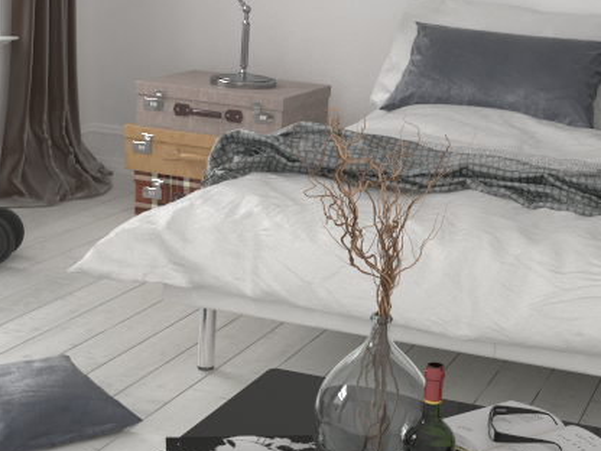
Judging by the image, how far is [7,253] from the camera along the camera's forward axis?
14.8ft

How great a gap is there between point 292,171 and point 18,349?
920 mm

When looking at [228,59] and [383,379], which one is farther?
[228,59]

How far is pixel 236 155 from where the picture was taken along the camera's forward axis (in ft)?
12.4

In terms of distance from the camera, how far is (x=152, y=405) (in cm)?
336

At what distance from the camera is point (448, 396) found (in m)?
3.51

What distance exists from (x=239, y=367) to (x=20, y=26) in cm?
233

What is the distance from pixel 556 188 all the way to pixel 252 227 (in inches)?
33.0

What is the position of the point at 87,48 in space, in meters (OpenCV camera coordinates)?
(-0.99, -0.83, 6.03)

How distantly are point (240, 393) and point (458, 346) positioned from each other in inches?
31.9

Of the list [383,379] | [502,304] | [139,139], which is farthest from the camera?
[139,139]

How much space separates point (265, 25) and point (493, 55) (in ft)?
4.34

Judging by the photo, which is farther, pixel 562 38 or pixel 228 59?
pixel 228 59

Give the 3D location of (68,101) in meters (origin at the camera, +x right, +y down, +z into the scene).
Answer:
(-1.03, -0.55, 5.80)

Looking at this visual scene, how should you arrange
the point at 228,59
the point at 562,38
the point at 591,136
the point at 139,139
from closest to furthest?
the point at 591,136, the point at 562,38, the point at 139,139, the point at 228,59

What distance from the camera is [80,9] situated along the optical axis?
19.4 ft

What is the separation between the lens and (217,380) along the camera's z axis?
355 centimetres

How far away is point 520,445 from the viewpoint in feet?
7.60

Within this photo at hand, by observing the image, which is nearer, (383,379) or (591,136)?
(383,379)

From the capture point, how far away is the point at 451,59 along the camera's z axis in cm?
480

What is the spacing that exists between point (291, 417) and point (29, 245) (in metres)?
2.52

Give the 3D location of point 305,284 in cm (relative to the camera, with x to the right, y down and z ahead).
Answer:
(1, 15, 326)

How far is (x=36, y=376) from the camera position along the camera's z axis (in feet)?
10.4
